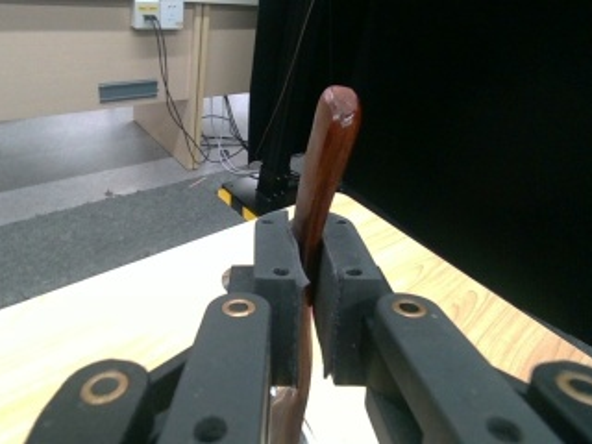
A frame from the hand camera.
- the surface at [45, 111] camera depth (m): 1.21
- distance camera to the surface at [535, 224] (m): 1.17
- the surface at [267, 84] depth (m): 1.40
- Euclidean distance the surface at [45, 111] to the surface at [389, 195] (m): 1.21
